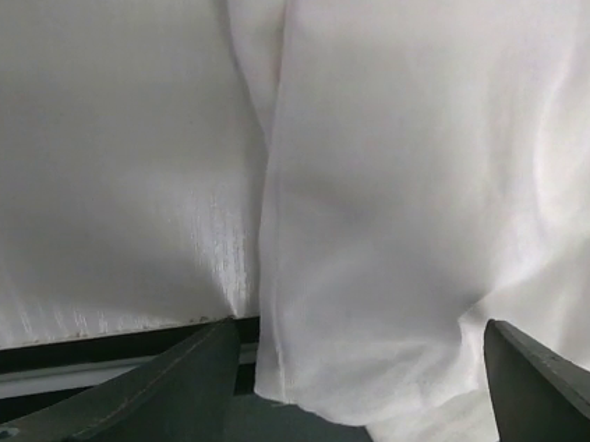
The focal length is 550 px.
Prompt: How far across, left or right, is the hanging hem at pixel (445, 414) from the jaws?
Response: right by 3.1 cm

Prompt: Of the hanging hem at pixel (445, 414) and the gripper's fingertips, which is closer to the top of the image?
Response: the gripper's fingertips

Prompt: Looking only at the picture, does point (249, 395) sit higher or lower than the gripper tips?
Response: lower

